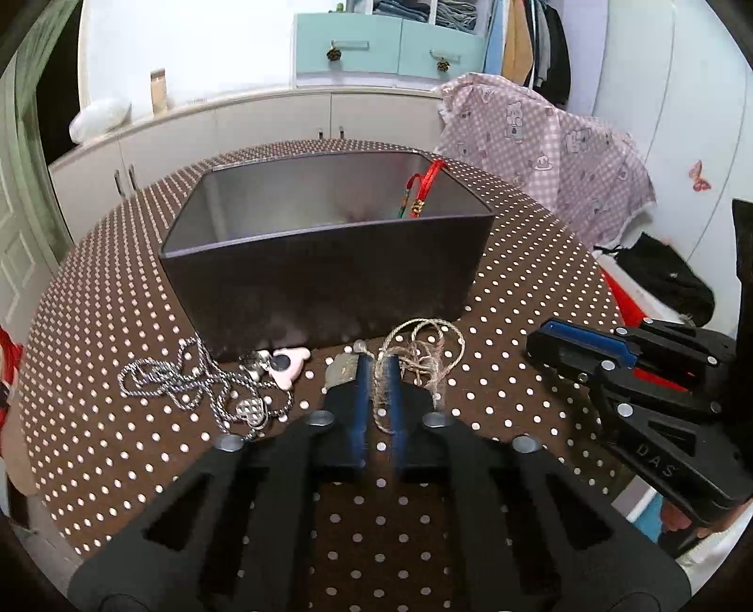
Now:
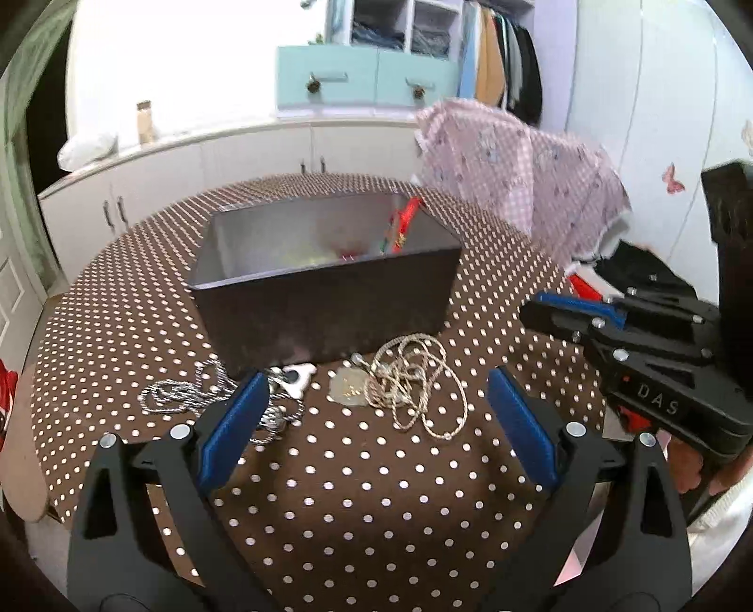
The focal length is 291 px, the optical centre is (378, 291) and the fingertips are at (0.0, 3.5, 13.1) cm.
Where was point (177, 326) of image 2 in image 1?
[165, 299]
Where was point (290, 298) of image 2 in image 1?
[284, 269]
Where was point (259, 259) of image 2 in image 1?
[254, 223]
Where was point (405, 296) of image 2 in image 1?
[423, 274]
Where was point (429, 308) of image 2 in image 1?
[448, 289]
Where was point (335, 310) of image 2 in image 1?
[335, 288]
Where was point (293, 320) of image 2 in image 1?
[286, 295]
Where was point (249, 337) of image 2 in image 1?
[234, 313]
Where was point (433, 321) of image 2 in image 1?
[452, 304]
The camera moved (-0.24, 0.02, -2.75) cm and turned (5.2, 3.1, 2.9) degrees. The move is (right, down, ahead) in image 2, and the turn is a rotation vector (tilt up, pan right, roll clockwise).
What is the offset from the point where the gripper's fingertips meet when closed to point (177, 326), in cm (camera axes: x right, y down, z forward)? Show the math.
Same point in image 1: (165, 299)
Lens distortion: too large to triangulate
Estimated depth ≈ 17.2 cm
Right of the camera ≈ -14.5 cm
Down from the camera ≈ 2.5 cm
Offset = (right, down, depth) - fingertips = (-14.5, 2.5, 17.2) - (0.0, 3.5, 13.1) = (-14.5, -1.0, 4.1) cm
Between the fingers? no
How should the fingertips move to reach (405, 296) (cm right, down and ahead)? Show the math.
Same point in image 1: (423, 274)
Lens distortion: small
With the camera's turn undone = (423, 274) rotated by (-5.2, -3.1, -2.9) degrees = (407, 299)
Disparity in y = 299 - 296 = 3 px, too small to triangulate
Estimated depth ≈ 15.4 cm
Right of the camera = (x - centre x) · depth / focal length = (405 - 378) · 15.4 / 291 = 1.4 cm
Down from the camera = (y - centre y) · depth / focal length = (296 - 291) · 15.4 / 291 = 0.3 cm
Offset = (right, down, depth) - fingertips = (1.4, 0.3, 15.4) - (0.0, 3.5, 13.1) = (1.4, -3.2, 2.3) cm
Between the fingers? no
